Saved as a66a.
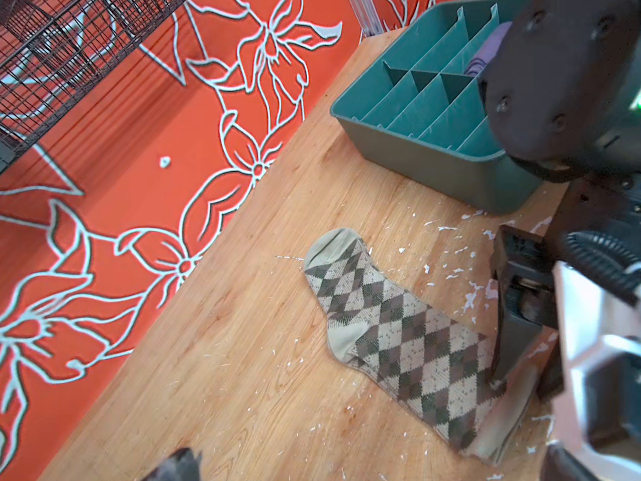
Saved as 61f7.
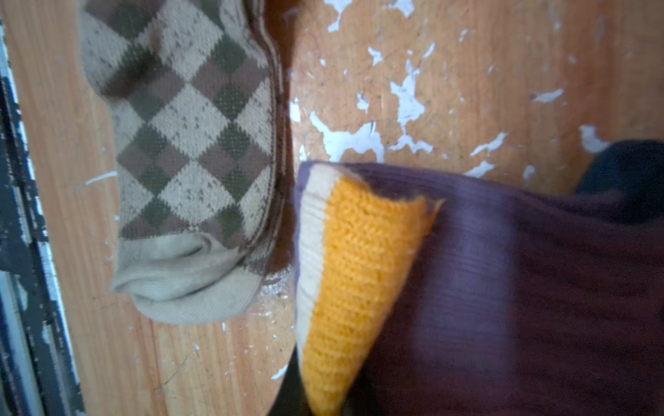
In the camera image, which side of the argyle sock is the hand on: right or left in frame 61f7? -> right
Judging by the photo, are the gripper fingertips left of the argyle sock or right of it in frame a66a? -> left
